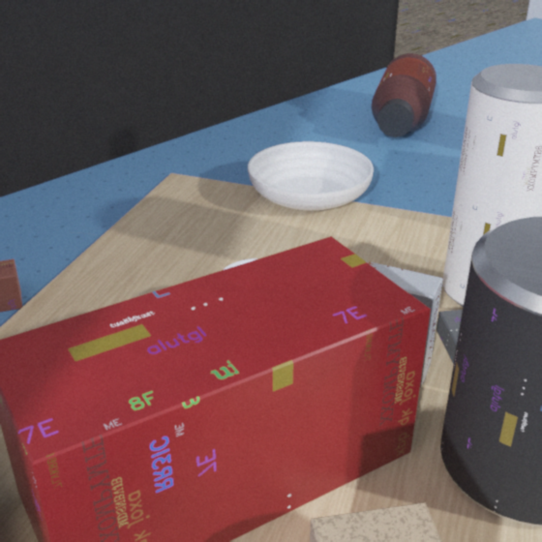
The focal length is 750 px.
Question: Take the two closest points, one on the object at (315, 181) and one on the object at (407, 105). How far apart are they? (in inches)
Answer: 2.7 inches.

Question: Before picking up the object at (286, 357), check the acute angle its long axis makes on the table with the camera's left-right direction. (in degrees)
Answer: 31°.

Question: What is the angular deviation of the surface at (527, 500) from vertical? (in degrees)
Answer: 0°.

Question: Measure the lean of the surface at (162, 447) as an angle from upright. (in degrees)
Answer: 0°.

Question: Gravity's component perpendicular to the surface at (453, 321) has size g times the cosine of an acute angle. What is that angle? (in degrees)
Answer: 0°.

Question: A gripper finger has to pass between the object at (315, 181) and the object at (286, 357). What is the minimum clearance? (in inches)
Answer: 6.3 inches.

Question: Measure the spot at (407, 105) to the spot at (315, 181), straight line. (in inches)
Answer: 4.7 inches.

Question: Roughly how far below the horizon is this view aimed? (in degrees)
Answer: 32°.

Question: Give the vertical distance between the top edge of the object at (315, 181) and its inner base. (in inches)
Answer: 0.9 inches.

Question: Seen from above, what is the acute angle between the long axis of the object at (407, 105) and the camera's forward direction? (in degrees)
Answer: 15°.

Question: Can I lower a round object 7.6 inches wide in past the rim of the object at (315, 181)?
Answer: No.

